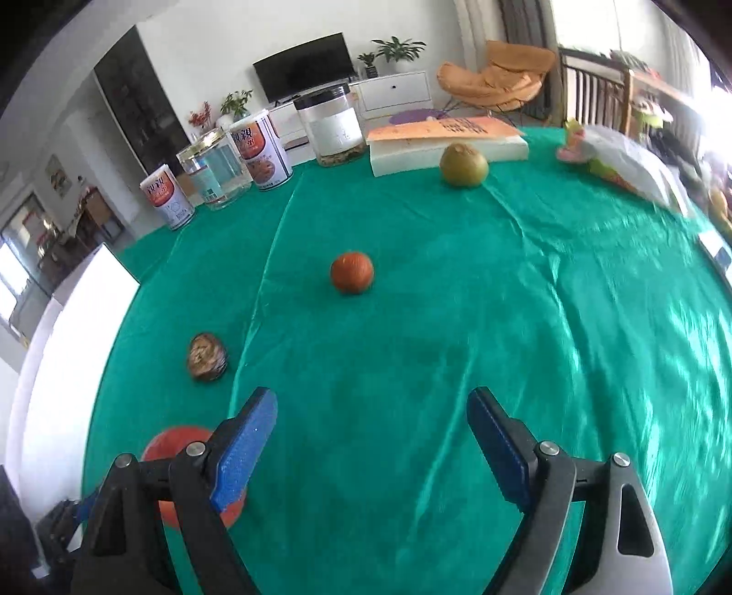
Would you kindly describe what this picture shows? A two-fingered gripper is held over a covered table with several round objects, jars and cans on it, with a living room in the background.
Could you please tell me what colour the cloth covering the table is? The cloth is green.
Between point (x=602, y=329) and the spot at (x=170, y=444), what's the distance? 0.266 meters
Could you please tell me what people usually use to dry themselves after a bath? A towel
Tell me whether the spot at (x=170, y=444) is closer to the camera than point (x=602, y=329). Yes
